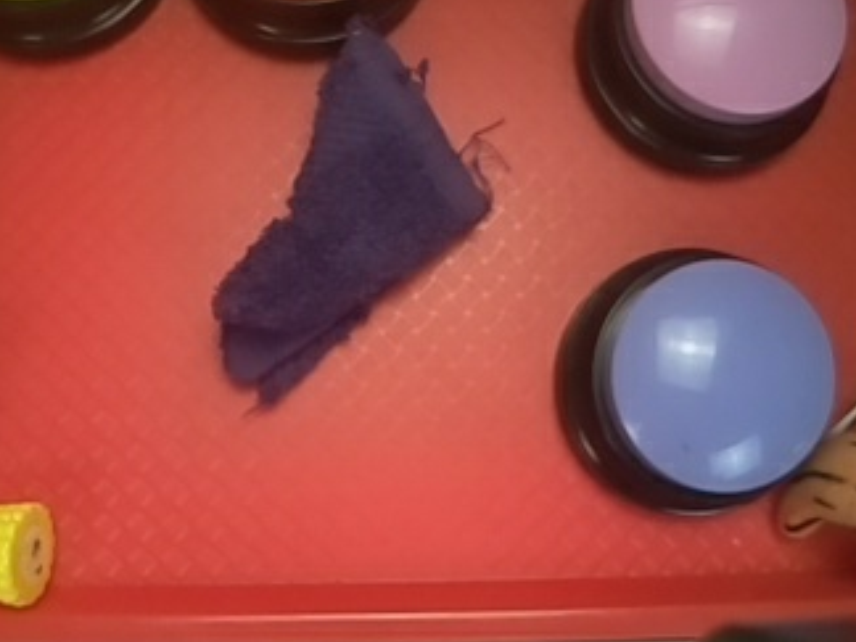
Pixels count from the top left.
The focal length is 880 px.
[request] To crop the pink button @ (733, 19) out of the photo while keeping the blue button @ (712, 373), which edge should you trim from: top or bottom? Answer in JSON.
[reply] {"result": "top"}
[request] If the left half of the photo were blacked out, could you still see the part of the red tray @ (83, 204)? Answer in JSON.
[reply] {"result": "no"}
